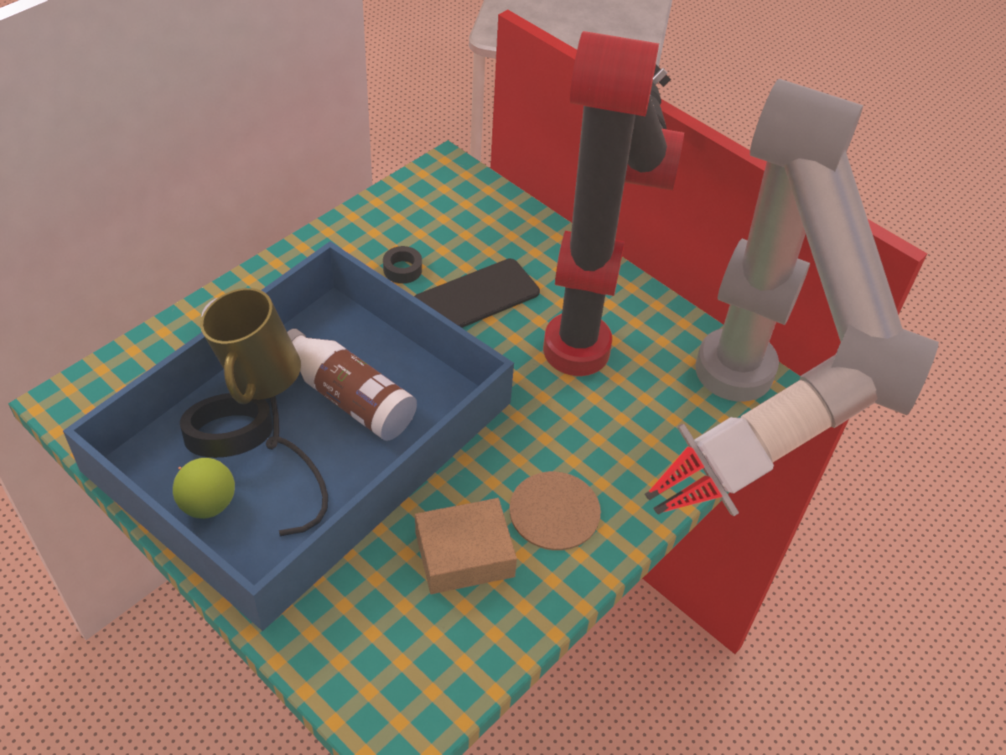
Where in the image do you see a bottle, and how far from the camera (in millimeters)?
[354,386], 1274 millimeters

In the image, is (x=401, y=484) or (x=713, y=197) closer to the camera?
(x=401, y=484)

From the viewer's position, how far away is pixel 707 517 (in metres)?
1.915

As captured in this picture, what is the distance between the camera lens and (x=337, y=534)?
3.800 feet

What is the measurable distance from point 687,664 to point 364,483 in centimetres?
105.4

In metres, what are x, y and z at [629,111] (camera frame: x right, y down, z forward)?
(0.114, -0.240, 1.003)

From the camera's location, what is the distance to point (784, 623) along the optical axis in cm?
215.0

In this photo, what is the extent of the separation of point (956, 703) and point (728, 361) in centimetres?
110.7

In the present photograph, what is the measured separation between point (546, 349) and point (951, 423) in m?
1.467

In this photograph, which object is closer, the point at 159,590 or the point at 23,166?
the point at 23,166

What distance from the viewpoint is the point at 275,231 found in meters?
1.792

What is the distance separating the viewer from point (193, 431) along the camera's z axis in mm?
1232

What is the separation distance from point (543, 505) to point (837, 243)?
1.434 feet

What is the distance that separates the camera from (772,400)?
104.2cm

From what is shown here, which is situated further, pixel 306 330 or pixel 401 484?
pixel 306 330

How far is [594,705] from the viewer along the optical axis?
2025 mm

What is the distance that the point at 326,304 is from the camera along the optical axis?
56.32 inches

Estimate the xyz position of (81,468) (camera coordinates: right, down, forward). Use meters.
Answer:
(-0.469, 0.101, 1.240)
